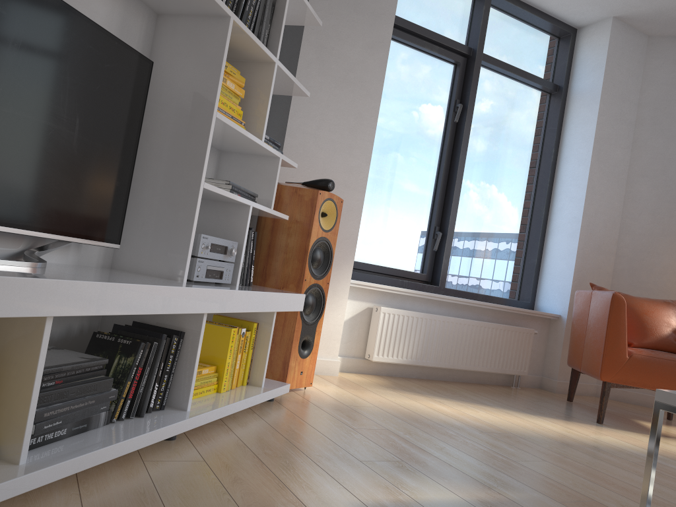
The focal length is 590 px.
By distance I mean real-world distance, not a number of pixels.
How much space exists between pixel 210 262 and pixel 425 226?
101 inches

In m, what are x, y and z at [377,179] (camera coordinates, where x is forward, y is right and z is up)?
(4.23, 0.28, 0.53)

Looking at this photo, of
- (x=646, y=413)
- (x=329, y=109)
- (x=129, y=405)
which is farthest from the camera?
(x=646, y=413)

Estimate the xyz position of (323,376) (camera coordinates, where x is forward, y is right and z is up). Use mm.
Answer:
(3510, -89, -738)

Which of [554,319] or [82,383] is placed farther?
[554,319]

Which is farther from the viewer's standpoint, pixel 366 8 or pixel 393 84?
pixel 393 84

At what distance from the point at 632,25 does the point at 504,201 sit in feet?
5.70

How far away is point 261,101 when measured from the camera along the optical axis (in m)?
2.42

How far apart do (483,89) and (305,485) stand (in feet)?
12.4

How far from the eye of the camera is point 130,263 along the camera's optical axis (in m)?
2.06

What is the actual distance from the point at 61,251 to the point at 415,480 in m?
1.34

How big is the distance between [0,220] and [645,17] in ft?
15.8

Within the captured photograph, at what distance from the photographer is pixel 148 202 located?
2.06 m

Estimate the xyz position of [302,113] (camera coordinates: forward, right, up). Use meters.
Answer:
(3.44, -0.21, 0.82)

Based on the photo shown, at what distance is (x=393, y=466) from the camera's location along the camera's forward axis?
1.99 m

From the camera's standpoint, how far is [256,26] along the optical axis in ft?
7.59

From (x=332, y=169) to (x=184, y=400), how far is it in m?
1.93

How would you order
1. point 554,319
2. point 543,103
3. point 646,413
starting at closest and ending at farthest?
1. point 646,413
2. point 554,319
3. point 543,103

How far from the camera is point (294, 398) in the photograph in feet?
9.14

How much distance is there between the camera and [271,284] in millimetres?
2901

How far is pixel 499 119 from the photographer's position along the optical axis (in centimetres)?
474

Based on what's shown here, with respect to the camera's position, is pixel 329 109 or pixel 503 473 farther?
pixel 329 109

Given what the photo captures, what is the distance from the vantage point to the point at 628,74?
187 inches
